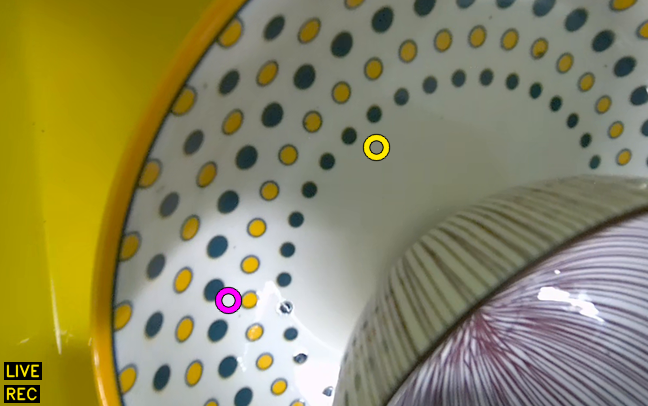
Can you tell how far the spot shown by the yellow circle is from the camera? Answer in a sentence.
It's 0.125 m away.
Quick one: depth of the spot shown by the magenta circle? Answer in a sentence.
That's 0.126 m.
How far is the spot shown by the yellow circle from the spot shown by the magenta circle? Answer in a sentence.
I'd say 0.058 m.
